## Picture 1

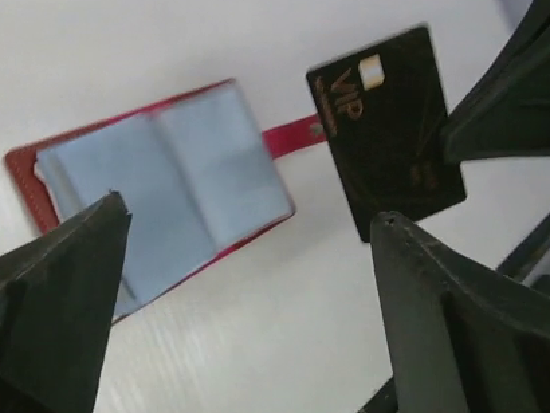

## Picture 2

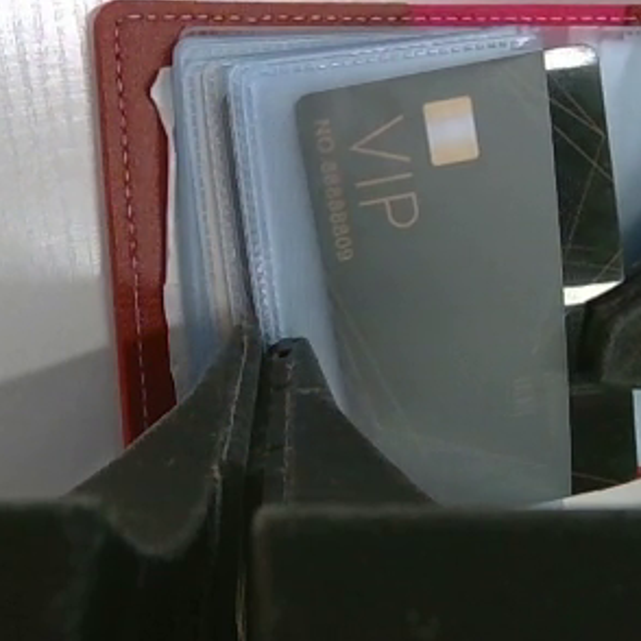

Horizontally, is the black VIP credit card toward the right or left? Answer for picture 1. right
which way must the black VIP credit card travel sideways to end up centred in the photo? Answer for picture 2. left
